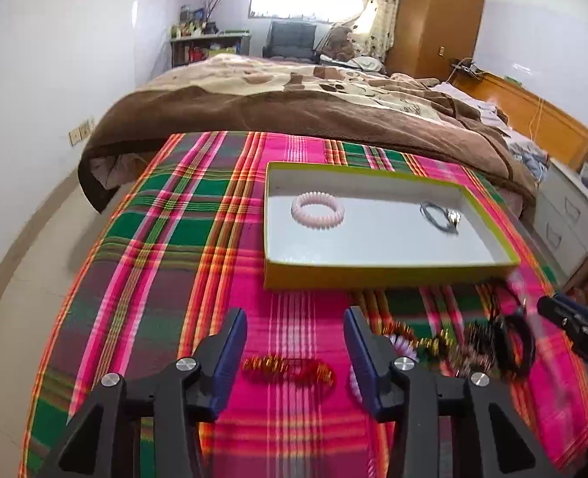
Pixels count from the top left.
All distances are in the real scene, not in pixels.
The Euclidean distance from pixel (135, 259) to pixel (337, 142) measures 35.5 centimetres.
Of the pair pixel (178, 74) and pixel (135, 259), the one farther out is pixel (178, 74).
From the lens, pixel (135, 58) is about 140.7 centimetres away.
